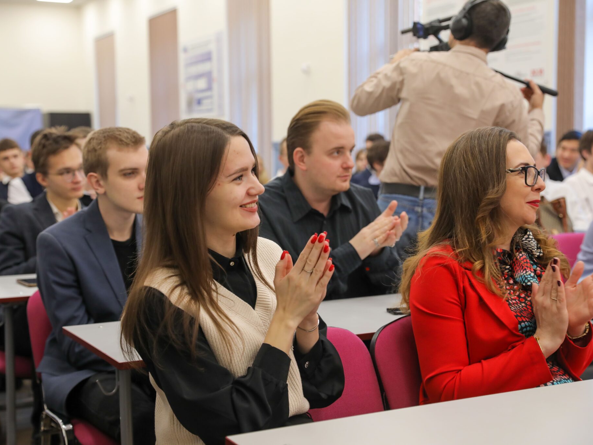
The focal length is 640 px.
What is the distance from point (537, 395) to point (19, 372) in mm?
2137

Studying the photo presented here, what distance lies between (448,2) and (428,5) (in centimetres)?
30

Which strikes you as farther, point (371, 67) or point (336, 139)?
point (371, 67)

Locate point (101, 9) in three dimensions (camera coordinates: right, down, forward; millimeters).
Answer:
(-3839, -4195, 12676)

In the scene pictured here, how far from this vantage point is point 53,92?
13524mm

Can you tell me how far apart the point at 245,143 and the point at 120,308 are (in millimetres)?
1043

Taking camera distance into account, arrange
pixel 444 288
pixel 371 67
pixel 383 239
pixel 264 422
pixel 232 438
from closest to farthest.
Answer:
pixel 232 438
pixel 264 422
pixel 444 288
pixel 383 239
pixel 371 67

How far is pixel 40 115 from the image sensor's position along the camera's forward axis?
13.0 m

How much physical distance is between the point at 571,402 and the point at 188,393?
717 millimetres

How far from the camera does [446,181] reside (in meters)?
1.67

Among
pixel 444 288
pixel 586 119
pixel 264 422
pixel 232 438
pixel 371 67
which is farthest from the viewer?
pixel 371 67

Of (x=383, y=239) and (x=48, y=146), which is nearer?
(x=383, y=239)

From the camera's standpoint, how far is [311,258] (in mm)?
1249

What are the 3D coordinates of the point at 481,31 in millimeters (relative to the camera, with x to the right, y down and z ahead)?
(815, -843, 2855)

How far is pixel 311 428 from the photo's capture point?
3.49 feet

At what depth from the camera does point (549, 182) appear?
16.0 ft

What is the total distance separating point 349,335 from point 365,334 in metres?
0.22

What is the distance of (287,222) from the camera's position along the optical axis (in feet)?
8.11

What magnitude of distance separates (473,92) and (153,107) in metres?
9.06

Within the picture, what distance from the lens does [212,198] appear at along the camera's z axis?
133 cm

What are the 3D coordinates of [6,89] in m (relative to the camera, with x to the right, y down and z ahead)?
(-5.86, -2.68, 12.95)

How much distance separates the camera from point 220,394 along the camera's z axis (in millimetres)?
1199

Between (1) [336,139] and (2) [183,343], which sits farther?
(1) [336,139]
